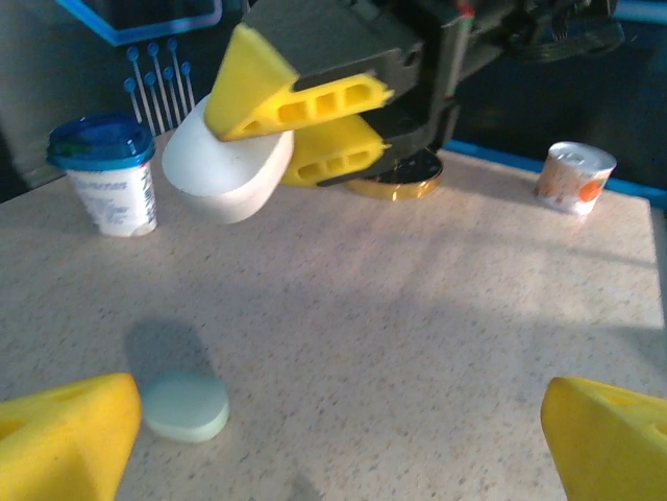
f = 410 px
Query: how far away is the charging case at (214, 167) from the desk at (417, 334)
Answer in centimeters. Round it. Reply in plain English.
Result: Looks like 26 centimeters.
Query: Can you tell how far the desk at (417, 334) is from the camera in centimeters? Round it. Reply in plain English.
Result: I'd say 35 centimeters.
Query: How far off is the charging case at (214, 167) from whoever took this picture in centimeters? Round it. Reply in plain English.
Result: 15 centimeters.
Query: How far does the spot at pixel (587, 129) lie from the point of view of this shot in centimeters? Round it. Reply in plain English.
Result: Its depth is about 59 centimeters.
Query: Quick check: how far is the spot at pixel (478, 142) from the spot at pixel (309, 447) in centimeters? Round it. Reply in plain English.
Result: It's about 58 centimeters.
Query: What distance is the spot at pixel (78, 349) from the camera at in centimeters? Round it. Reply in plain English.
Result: That's 33 centimeters.
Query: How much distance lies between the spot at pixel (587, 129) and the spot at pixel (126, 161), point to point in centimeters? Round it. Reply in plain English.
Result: Somewhere around 61 centimeters.
